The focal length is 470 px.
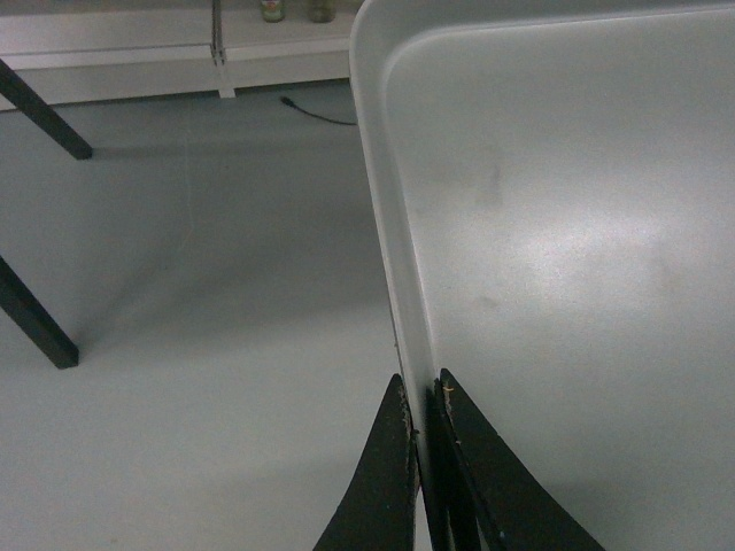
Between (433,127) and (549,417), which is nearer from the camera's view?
(549,417)

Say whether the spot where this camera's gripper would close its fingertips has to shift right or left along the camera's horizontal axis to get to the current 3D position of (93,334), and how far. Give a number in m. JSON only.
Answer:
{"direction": "left", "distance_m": 0.585}

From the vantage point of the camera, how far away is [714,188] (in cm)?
12.3

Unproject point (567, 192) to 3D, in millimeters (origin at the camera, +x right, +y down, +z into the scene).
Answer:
(49, -23, 117)

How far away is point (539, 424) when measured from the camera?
10.4 cm

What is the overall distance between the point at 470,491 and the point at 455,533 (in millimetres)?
16

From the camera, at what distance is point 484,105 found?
0.129 meters

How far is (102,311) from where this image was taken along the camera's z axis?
975 millimetres

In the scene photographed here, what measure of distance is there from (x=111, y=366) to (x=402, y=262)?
0.988 metres

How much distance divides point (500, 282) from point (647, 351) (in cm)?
3.9

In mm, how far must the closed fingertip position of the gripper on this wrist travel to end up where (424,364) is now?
7

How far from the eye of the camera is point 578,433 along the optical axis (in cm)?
10.4

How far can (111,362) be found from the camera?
926mm

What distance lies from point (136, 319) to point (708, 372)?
103.9 cm

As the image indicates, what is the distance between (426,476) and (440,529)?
0.010 m

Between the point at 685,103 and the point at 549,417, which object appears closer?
the point at 549,417

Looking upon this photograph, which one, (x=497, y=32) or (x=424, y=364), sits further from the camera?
(x=497, y=32)

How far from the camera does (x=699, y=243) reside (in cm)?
11.8

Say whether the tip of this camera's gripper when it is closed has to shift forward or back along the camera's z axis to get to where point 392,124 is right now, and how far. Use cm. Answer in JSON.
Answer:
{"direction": "forward", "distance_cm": 2.6}

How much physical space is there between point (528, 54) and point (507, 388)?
0.315 ft

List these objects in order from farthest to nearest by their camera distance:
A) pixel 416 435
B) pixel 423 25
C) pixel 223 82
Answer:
pixel 223 82 → pixel 423 25 → pixel 416 435

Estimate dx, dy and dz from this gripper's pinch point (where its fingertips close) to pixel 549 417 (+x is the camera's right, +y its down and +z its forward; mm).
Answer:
(31, 8, 4)

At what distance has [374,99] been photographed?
12.5cm

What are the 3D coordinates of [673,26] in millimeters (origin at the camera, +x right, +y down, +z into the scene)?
(88, -75, 136)

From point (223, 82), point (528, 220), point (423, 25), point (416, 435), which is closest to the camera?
point (416, 435)

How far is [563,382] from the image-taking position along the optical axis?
0.107 metres

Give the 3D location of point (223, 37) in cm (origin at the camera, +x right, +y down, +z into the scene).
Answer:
(-37.6, -61.5, 115.8)
